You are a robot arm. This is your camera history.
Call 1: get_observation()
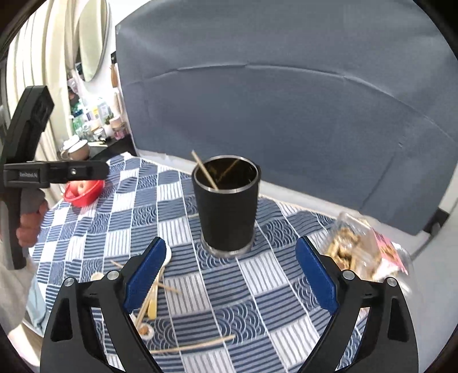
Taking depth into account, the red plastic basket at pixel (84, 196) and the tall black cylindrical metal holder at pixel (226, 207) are 45.8 cm apart.
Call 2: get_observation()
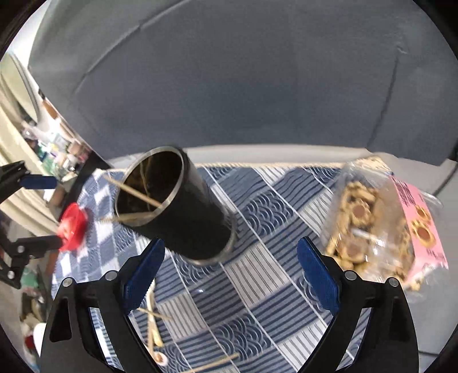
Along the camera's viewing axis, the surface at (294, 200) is 27.7 cm out.
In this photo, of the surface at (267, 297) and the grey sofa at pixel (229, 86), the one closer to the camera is the surface at (267, 297).
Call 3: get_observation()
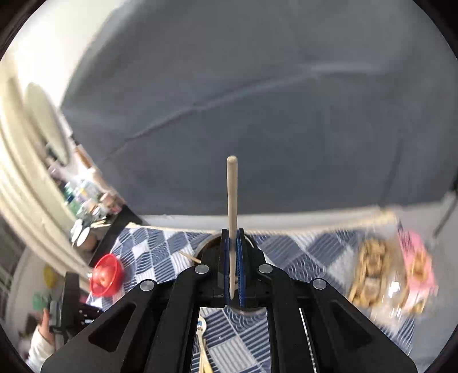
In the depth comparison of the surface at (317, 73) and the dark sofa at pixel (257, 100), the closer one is the surface at (317, 73).
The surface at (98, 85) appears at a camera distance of 29.7 cm.
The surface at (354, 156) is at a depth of 25.1 cm.
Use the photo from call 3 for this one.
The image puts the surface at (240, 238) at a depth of 10.9 cm.
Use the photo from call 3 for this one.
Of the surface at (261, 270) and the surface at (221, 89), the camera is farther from the surface at (221, 89).
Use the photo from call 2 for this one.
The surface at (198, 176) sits 18.3 cm from the camera.
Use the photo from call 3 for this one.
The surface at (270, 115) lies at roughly 25.9 cm from the camera.
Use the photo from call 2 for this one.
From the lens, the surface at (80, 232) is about 39.4 cm away.
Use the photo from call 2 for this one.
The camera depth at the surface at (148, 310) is 24.0 cm.
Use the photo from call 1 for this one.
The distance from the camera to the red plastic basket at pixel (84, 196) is 40.2 cm.
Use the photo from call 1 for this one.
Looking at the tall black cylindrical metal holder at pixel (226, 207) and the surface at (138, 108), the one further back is the surface at (138, 108).
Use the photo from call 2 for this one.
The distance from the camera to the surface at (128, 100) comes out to 31.3 cm.
